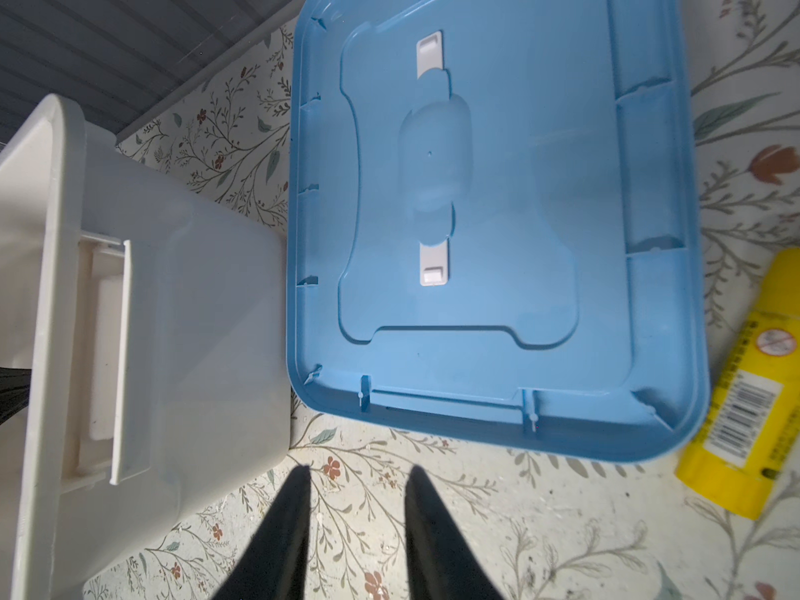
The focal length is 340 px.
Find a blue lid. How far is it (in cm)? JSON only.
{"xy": [492, 208], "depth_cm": 20.4}
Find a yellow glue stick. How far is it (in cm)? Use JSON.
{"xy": [753, 385], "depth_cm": 12.8}
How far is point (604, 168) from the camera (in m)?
0.174
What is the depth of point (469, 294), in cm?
20.8
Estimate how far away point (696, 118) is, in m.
0.160
